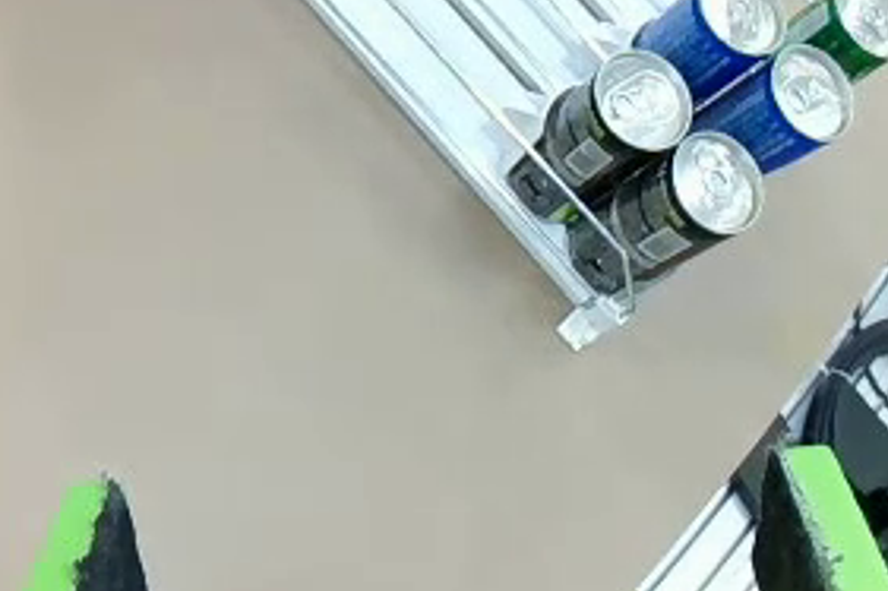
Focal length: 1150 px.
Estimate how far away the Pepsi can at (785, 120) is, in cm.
58.1
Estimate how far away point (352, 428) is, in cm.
56.8
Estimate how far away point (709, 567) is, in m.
0.752
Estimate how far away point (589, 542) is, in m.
0.583
